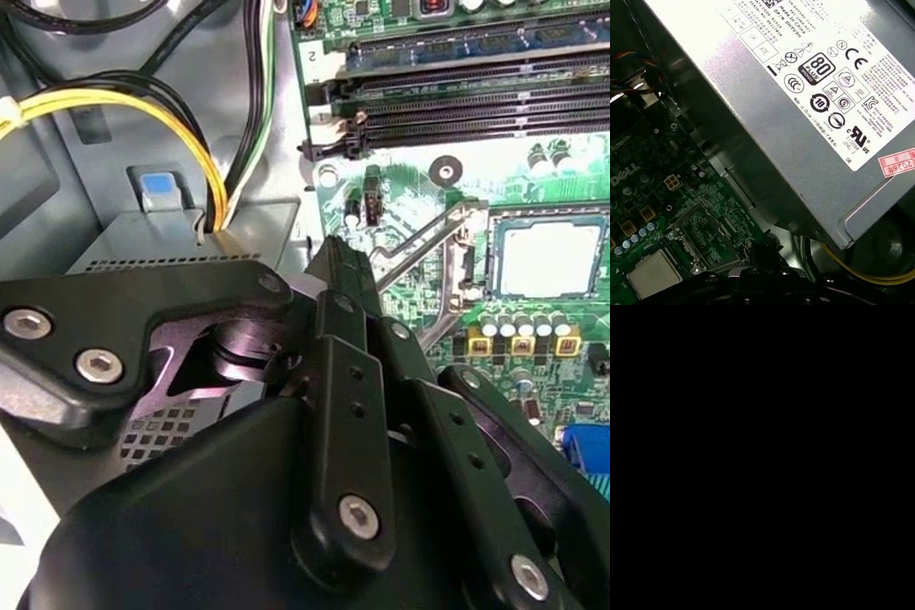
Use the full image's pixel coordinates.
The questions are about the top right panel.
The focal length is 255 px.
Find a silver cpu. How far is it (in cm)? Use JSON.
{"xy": [654, 273], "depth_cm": 19.5}
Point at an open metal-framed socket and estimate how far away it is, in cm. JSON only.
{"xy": [707, 237], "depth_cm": 20.9}
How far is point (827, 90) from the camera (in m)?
0.089
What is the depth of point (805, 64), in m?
0.090
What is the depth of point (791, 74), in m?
0.089
